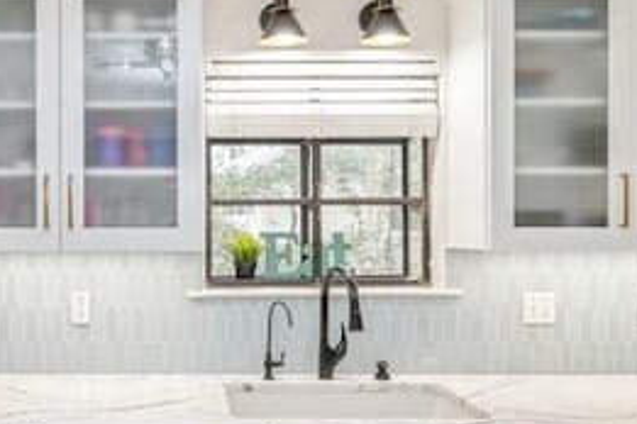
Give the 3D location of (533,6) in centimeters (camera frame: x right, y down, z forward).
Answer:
(65, -63, 309)

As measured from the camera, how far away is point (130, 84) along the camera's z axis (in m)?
2.93

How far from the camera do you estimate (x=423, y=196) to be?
3.57m

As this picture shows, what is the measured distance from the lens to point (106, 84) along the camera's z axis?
2922 mm

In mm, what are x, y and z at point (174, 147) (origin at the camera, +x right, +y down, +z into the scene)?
(-447, -200, 2945)

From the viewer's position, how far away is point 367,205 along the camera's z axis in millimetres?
3563

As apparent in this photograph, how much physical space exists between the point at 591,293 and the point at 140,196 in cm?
163

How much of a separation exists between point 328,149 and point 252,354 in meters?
0.80

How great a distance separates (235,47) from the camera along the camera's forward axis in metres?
3.38

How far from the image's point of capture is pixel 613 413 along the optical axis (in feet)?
9.41

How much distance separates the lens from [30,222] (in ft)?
9.46

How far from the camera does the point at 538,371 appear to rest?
347cm

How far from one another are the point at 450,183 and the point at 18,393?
5.36 ft

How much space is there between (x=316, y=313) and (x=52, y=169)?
1.07 metres

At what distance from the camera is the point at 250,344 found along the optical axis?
11.0 ft

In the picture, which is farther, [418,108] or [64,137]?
[418,108]

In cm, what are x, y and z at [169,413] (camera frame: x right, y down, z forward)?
(-42, 57, 269)

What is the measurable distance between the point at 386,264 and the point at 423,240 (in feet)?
0.52

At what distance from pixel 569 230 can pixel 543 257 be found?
1.35 ft
